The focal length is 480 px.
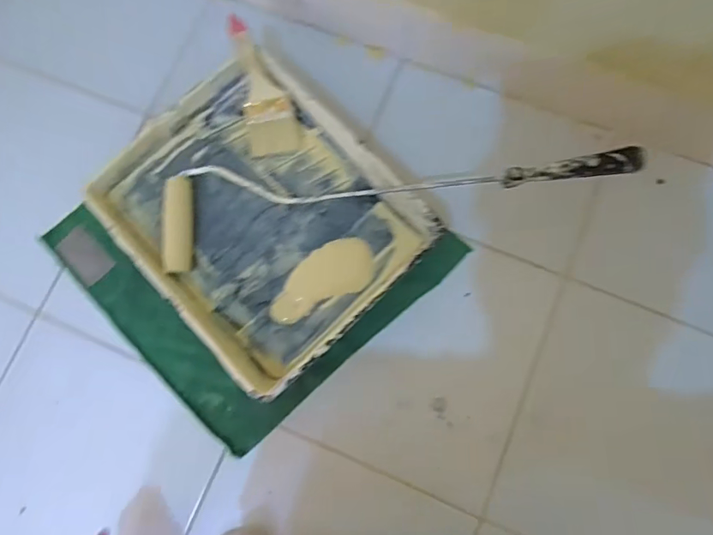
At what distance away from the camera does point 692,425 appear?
20.80 inches

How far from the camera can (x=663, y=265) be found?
0.56 meters

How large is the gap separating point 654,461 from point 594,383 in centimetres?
9.9

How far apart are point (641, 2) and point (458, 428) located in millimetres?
535

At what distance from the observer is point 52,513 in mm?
575

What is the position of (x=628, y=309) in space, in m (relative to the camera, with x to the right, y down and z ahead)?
(0.321, 0.049, 0.564)

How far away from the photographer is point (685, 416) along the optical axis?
53.1cm

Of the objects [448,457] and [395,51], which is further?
[395,51]

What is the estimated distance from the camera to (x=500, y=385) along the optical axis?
1.836ft

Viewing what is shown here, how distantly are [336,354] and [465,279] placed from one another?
182 millimetres

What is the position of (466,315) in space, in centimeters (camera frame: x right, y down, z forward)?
(13.3, 5.8, 57.7)

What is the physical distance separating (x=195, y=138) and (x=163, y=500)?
1.440ft

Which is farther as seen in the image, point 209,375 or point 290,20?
point 290,20

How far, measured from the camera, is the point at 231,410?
567 millimetres

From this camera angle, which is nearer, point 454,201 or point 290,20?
point 454,201

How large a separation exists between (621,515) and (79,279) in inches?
27.78

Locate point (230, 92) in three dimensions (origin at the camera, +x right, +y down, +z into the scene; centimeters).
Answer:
(-16.0, -22.2, 60.6)

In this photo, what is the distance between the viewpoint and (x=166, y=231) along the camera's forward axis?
1.837 feet

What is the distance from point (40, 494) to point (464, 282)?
0.57 meters

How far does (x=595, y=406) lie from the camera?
0.58m

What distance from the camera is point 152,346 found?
0.60m
